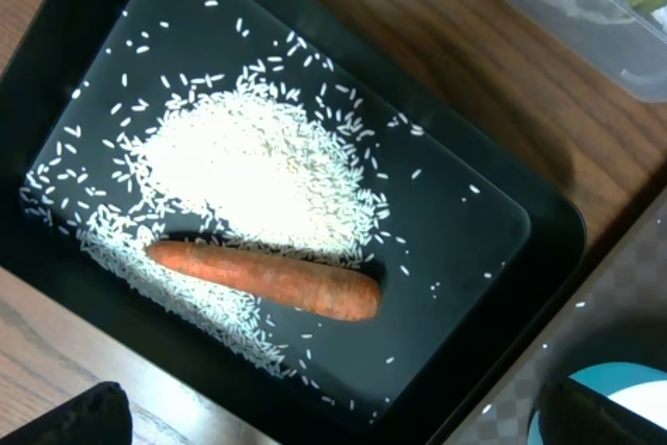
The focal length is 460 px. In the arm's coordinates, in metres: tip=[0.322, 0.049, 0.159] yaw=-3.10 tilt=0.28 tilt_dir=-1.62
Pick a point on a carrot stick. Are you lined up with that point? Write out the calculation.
Carrot stick: at (332, 292)
Going straight down, the gripper lands at: (321, 250)
Gap right in the picture ≈ 0.005 m
Gap up in the picture ≈ -0.018 m
Picture right, in the arm's axes = (cos(yaw), sin(yaw)) = (cos(-3.10), sin(-3.10)) = (-0.999, -0.042)
Picture up, in the arm's axes = (-sin(yaw), cos(yaw)) = (0.042, -0.999)
Move = gap right × picture right + gap up × picture up = 0.005 × (-0.999, -0.042) + (-0.018) × (0.042, -0.999) = (-0.006, 0.018) m
Goal = tip + move = (0.322, 0.049) + (-0.006, 0.018) = (0.316, 0.067) m
Length of the move = √((-0.006)² + 0.018²) = 0.019 m
Lined up (within 0.02 m)? 0.019 < 0.02, so yes
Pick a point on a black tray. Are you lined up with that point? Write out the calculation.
Black tray: at (450, 335)
Going straight down, the gripper lands at: (321, 250)
Gap right in the picture ≈ 0.076 m
Gap up in the picture ≈ -0.050 m
Picture right, in the arm's axes = (cos(yaw), sin(yaw)) = (cos(-3.10), sin(-3.10)) = (-0.999, -0.042)
Picture up, in the arm's axes = (-sin(yaw), cos(yaw)) = (0.042, -0.999)
Move = gap right × picture right + gap up × picture up = 0.076 × (-0.999, -0.042) + (-0.050) × (0.042, -0.999) = (-0.078, 0.047) m
Goal = tip + move = (0.322, 0.049) + (-0.078, 0.047) = (0.244, 0.096) m
Length of the move = √((-0.078)² + 0.047²) = 0.091 m
Lined up (within 0.02 m)? 0.091 ≥ 0.02, so no
